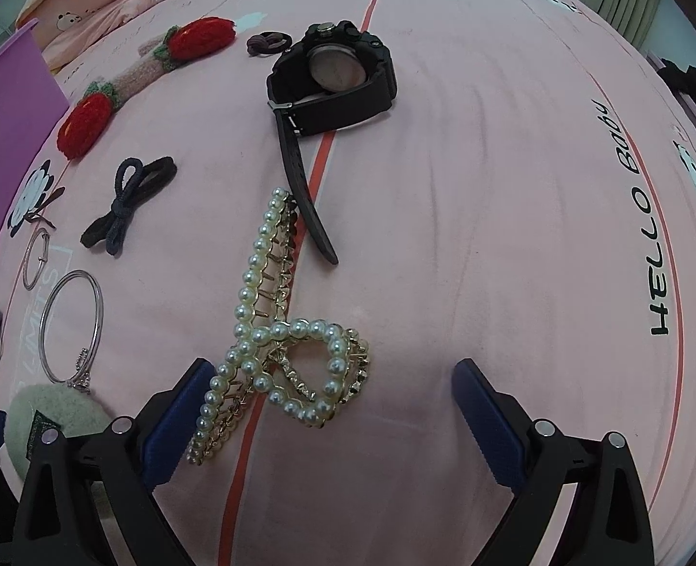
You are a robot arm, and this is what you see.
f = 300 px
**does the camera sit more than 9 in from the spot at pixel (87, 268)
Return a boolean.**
False

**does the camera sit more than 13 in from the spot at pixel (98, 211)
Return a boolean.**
False

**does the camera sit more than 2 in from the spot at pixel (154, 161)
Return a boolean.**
True

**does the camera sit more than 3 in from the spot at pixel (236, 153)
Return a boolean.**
True

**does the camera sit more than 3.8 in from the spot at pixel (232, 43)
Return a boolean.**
True

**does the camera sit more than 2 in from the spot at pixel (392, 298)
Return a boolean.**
True

